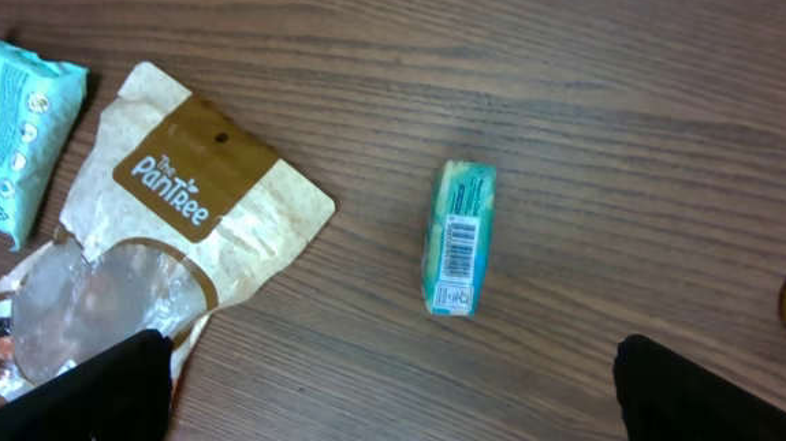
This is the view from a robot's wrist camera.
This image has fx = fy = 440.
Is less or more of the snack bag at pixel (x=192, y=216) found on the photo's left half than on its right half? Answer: more
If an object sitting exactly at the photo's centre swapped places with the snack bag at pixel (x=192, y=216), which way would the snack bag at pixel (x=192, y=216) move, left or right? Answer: right
